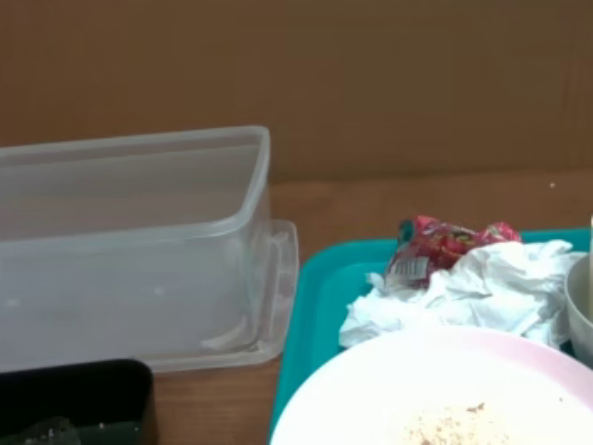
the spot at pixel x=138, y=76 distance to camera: 22.9 inches
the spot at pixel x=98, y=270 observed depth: 13.3 inches
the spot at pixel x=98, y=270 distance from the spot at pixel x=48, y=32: 13.6 inches
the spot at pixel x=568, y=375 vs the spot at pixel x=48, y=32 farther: the spot at pixel x=48, y=32
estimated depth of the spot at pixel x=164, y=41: 22.2 inches
